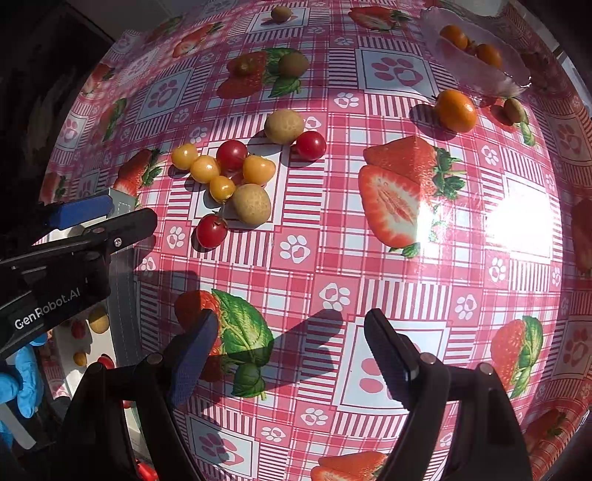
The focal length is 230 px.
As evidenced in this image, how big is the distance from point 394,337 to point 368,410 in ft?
0.31

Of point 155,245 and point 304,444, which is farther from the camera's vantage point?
point 155,245

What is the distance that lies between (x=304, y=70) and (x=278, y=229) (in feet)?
0.46

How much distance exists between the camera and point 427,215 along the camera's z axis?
13.1 centimetres

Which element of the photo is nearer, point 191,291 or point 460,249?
point 460,249

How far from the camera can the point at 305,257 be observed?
0.484 feet

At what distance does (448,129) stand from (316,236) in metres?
0.14

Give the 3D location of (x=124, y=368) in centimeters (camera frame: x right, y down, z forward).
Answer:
(-6.2, 4.4, 6.1)

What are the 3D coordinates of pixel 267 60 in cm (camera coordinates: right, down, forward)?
(-2.3, -19.1, 16.7)

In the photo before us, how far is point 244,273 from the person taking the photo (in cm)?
15.5

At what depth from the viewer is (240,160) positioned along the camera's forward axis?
14.7 cm

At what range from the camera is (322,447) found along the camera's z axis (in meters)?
0.13

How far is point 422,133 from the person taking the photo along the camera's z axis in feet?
0.44

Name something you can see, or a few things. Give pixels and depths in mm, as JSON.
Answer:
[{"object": "bigger orange fruit", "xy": [456, 111], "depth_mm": 105}, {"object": "glossy plastic cloth", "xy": [333, 229], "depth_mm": 145}]

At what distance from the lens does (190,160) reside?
0.16 meters

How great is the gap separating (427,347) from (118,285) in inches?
9.76

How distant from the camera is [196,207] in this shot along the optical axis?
16.8 cm

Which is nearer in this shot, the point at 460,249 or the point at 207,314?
the point at 207,314
